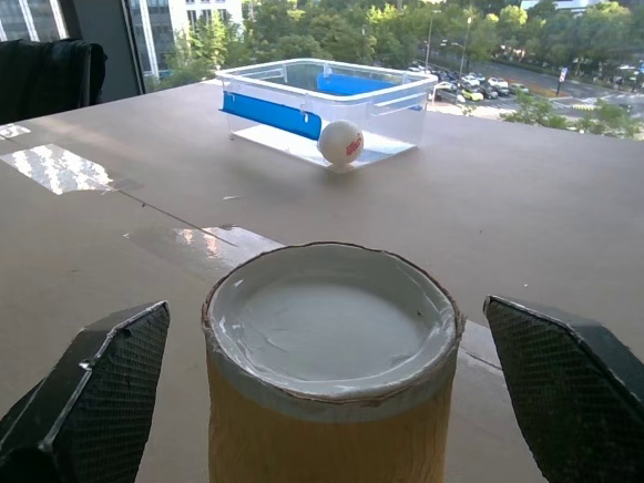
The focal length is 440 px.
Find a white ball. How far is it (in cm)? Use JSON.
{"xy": [341, 137], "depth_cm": 37.1}
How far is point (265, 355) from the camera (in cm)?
8.3
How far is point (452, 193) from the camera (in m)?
0.35
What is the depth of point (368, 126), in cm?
37.3
